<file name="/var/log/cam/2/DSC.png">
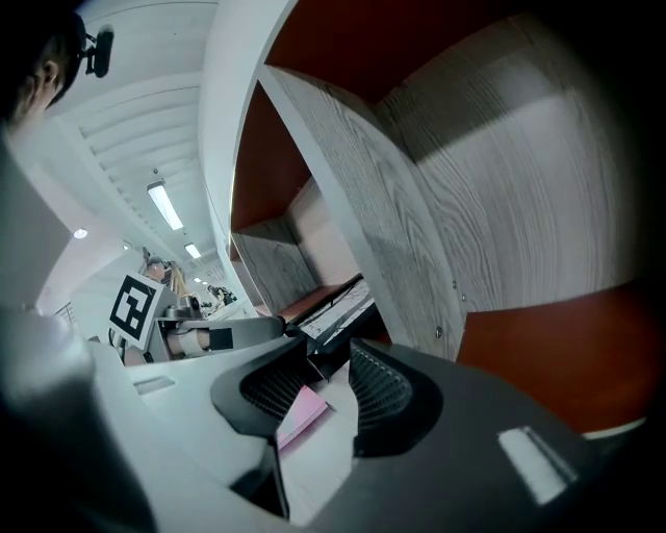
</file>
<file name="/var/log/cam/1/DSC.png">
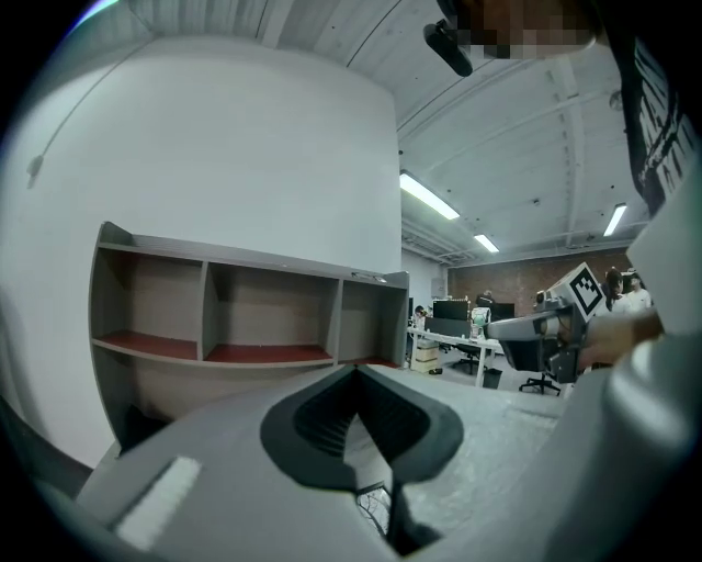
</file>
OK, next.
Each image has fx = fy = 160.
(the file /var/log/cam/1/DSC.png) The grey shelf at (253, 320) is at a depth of 41.7 centimeters.
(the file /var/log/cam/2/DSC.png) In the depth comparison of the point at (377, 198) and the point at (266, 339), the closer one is the point at (377, 198).
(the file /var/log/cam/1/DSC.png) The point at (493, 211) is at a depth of 220.6 centimeters.
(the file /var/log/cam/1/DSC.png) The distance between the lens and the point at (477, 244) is 352.6 centimeters.
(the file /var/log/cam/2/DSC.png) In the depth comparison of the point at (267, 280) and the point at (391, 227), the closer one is the point at (391, 227).
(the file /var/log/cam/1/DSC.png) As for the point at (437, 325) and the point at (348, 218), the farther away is the point at (437, 325).
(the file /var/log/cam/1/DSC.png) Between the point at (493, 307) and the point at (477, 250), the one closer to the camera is the point at (493, 307).
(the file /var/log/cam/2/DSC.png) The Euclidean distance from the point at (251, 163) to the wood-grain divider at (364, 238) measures 16.9 centimeters.
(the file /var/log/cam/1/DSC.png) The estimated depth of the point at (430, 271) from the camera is 472.5 centimeters.
